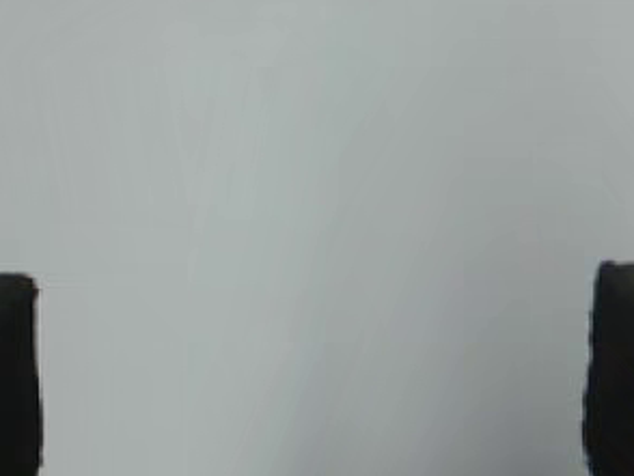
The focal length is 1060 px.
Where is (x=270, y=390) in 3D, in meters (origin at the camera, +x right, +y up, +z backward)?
(-0.016, -0.054, -0.382)

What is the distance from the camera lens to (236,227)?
40.7cm

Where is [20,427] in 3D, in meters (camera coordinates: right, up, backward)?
(-0.031, -0.020, -0.115)

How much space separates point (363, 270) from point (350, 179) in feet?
0.125

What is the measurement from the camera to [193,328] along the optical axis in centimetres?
39.2

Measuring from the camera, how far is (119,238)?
406mm

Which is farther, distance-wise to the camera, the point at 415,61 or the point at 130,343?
the point at 415,61

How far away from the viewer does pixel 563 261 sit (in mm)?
400

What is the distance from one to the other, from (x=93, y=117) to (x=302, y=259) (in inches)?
4.15

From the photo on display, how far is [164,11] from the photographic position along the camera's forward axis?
44.8 centimetres

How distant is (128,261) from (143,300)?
0.66 inches

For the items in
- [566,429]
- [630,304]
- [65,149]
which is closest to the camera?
[630,304]

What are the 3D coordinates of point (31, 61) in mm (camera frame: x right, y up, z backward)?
(-119, 74, -439)

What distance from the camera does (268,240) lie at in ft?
1.329

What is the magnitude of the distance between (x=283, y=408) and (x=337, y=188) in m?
0.088

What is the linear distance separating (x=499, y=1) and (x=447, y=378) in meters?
0.168

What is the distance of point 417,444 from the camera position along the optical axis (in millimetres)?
375

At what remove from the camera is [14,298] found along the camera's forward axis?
0.111 m

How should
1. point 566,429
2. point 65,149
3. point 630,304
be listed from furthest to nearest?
point 65,149
point 566,429
point 630,304

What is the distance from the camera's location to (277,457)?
0.374 meters

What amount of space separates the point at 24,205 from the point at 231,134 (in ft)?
0.277

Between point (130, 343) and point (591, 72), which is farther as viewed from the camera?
point (591, 72)

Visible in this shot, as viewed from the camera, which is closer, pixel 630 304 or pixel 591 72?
pixel 630 304
